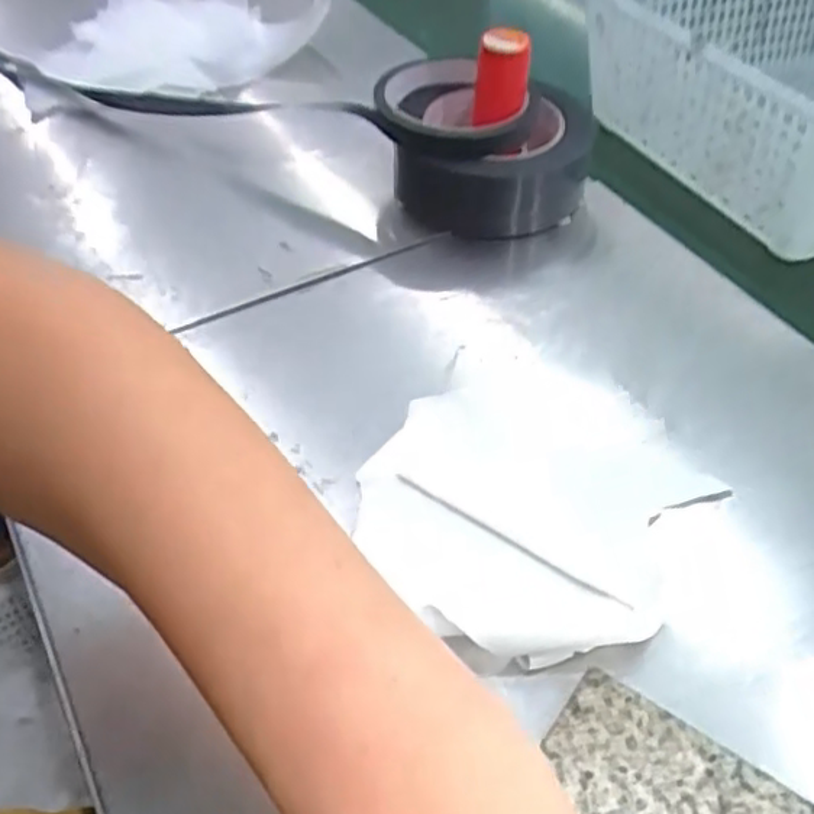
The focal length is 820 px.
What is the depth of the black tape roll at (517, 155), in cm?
52.7
